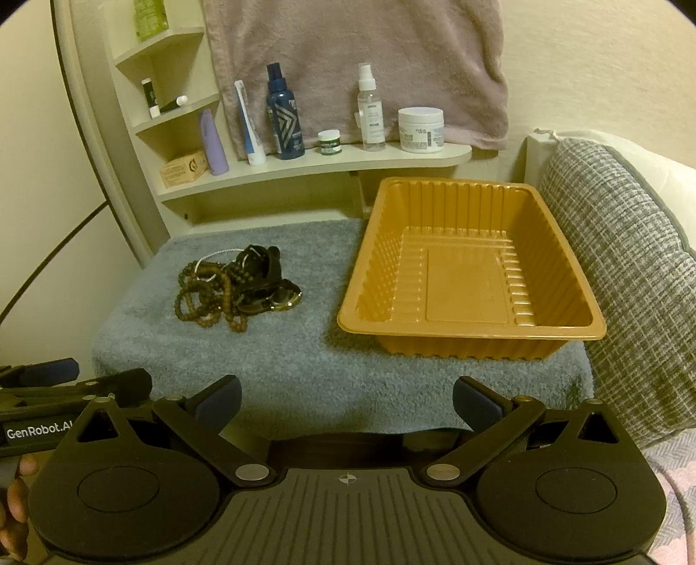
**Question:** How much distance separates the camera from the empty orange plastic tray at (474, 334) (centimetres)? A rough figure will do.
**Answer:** 21cm

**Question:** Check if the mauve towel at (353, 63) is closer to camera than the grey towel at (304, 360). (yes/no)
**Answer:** no

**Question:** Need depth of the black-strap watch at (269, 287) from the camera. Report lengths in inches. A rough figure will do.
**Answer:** 13in

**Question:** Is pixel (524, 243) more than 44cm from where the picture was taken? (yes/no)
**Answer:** no

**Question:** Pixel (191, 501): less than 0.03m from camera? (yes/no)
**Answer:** no

